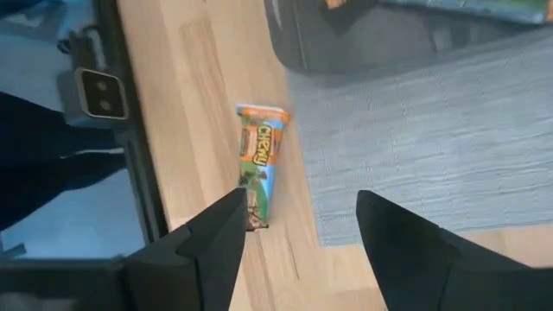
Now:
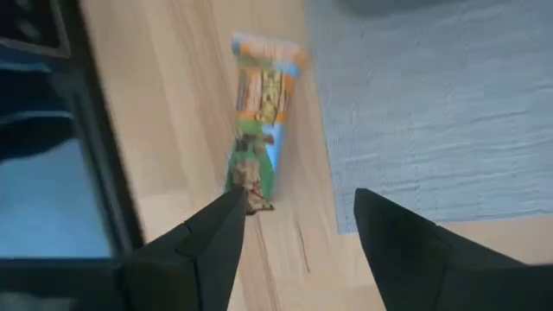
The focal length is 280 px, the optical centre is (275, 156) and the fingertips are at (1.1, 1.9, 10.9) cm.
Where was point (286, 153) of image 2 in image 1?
[277, 186]
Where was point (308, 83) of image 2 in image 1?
[292, 134]
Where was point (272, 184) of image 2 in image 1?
[267, 208]
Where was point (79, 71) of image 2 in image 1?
[132, 128]
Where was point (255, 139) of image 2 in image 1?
[253, 175]
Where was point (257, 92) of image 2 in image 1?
[254, 142]
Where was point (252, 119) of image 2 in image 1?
[251, 161]
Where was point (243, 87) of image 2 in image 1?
[244, 139]
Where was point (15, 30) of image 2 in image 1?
[98, 107]
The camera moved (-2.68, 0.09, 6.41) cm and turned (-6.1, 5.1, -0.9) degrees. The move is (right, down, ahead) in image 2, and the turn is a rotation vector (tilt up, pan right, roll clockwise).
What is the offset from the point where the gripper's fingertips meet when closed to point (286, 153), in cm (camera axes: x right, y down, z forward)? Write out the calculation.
Same point in image 1: (277, 186)
Lens distortion: small
Without the rotation = (277, 186) rotated by (6.1, -5.1, 0.9) degrees = (252, 156)
Shift in x = 252 - 286 = -34 px
Pixels from centre = 252 - 275 = -23 px
Depth = (focal length * move right - pixels from centre * move ahead) / shift = (280 * (-2.68) - (-23) * 6.41) / (-34) = (-750.4 - (-147.43)) / (-34) = -602.97 / (-34) = 17.7 cm
Right of the camera = (x - centre x) * depth / focal length = (286 - 275) * 17.7 / 280 = 0.7 cm
Down from the camera = (y - centre y) * depth / focal length = (153 - 156) * 17.7 / 280 = -0.2 cm
Offset = (right, down, depth) - fingertips = (0.7, -0.2, 17.7) - (1.1, 1.9, 10.9) = (-0.4, -2.1, 6.8) cm
Would the fingertips close on that exact spot? no
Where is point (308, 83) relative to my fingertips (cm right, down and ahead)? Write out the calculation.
Same point in image 1: (292, 134)
Lens distortion: small
Without the rotation = (292, 134) rotated by (6.1, -5.1, 0.9) degrees = (268, 104)
Shift in x = 268 - 308 = -40 px
Pixels from centre = 268 - 275 = -7 px
Depth = (focal length * move right - pixels from centre * move ahead) / shift = (280 * (-2.68) - (-7) * 6.41) / (-40) = (-750.4 - (-44.87)) / (-40) = -705.53 / (-40) = 17.6 cm
Right of the camera = (x - centre x) * depth / focal length = (308 - 275) * 17.6 / 280 = 2.1 cm
Down from the camera = (y - centre y) * depth / focal length = (83 - 156) * 17.6 / 280 = -4.6 cm
Offset = (right, down, depth) - fingertips = (2.1, -4.6, 17.6) - (1.1, 1.9, 10.9) = (1.0, -6.5, 6.7) cm
Would the fingertips close on that exact spot? no
